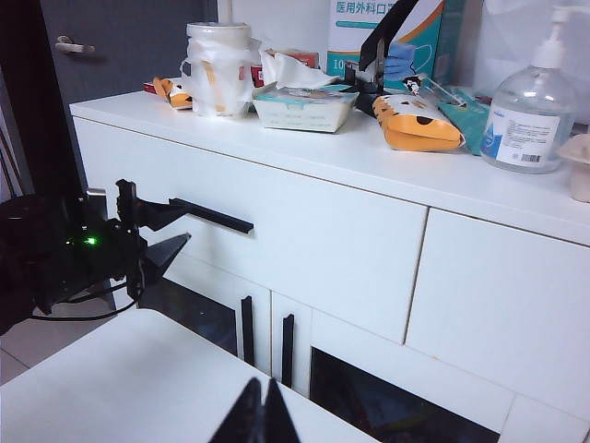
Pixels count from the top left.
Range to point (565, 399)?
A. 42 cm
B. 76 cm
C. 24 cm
A
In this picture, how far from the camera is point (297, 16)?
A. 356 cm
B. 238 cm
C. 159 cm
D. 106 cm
D
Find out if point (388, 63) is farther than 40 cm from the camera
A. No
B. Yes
B
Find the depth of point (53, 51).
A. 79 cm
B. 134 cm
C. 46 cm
B
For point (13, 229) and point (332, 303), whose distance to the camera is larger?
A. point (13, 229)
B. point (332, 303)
B
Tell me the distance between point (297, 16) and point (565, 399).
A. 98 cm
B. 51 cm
A
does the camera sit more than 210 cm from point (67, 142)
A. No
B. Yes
A
